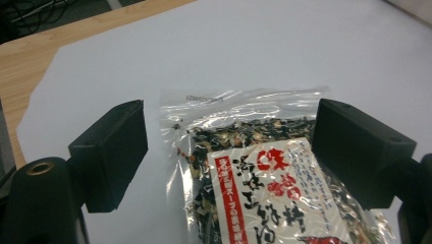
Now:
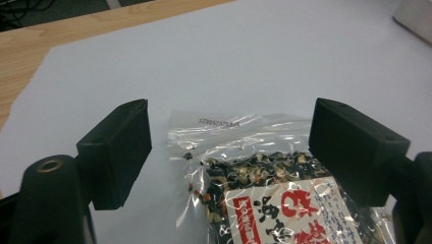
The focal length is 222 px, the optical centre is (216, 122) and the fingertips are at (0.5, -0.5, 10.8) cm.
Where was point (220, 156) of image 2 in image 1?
[204, 125]
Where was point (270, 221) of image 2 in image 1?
[246, 174]
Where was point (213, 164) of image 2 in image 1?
[198, 132]
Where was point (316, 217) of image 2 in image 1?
[288, 170]
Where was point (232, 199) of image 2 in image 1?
[214, 159]
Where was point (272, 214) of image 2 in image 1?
[248, 169]
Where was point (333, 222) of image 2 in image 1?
[304, 174]
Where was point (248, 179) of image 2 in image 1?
[228, 142]
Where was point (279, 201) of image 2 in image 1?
[255, 159]
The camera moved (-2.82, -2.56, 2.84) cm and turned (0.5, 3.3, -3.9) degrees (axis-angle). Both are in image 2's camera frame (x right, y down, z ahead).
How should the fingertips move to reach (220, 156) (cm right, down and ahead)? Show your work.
In image 1: (204, 125)
Lens distortion: small
Without the rotation = (204, 125) rotated by (-0.5, -3.3, 3.9) degrees = (191, 126)
Disparity in y = 126 - 156 = -30 px
Pixels from centre = 126 - 122 = 4 px
Depth = (focal length * move down - pixels from centre * move ahead) / disparity = (222 * (-2.56) - 4 * 2.84) / (-30) = (-568.32 - 11.36) / (-30) = -579.68 / (-30) = 19.3 cm
Right of the camera = (x - centre x) * depth / focal length = (220 - 216) * 19.3 / 222 = 0.3 cm
Down from the camera = (y - centre y) * depth / focal length = (156 - 122) * 19.3 / 222 = 3.0 cm
From the fingertips = (right, down, depth) - fingertips = (0.3, 3.0, 19.3) - (0.5, -0.5, 10.8) = (-0.2, 3.5, 8.5) cm
Would closing now pinch that exact spot? no
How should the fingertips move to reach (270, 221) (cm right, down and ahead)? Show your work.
In image 1: (246, 174)
Lens distortion: small
Without the rotation = (246, 174) rotated by (-0.5, -3.3, 3.9) degrees = (229, 177)
Disparity in y = 177 - 221 = -44 px
Pixels from centre = 177 - 122 = 55 px
Depth = (focal length * move down - pixels from centre * move ahead) / disparity = (222 * (-2.56) - 55 * 2.84) / (-44) = (-568.32 - 156.2) / (-44) = -724.52 / (-44) = 16.5 cm
Right of the camera = (x - centre x) * depth / focal length = (270 - 216) * 16.5 / 222 = 4.0 cm
Down from the camera = (y - centre y) * depth / focal length = (221 - 122) * 16.5 / 222 = 7.4 cm
From the fingertips = (right, down, depth) - fingertips = (4.0, 7.4, 16.5) - (0.5, -0.5, 10.8) = (3.5, 7.9, 5.7) cm
Would closing now pinch that exact spot? no
